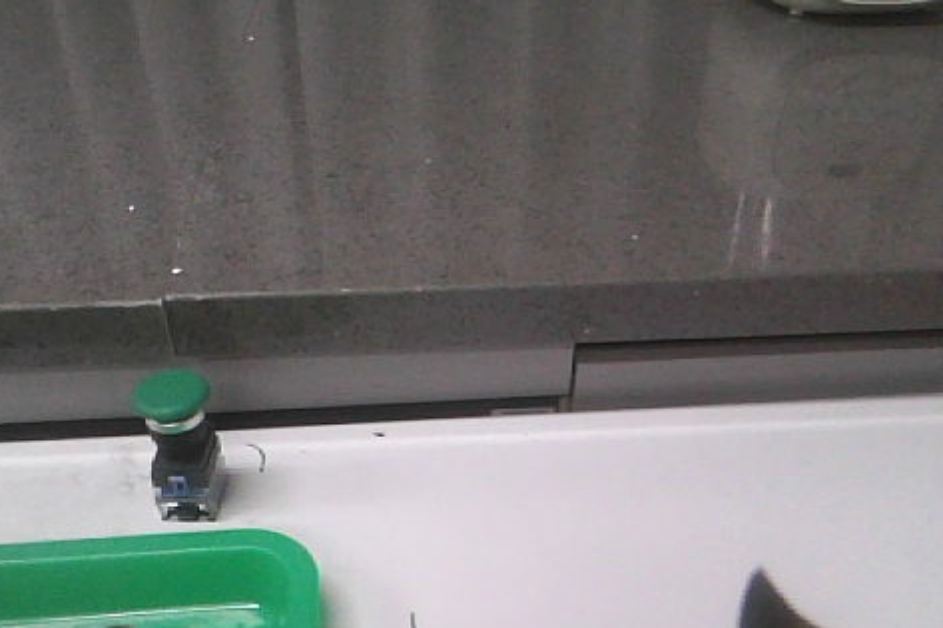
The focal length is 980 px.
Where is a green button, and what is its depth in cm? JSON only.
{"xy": [174, 395], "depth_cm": 49.1}
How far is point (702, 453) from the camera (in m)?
0.564
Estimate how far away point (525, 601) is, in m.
0.480
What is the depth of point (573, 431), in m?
0.583
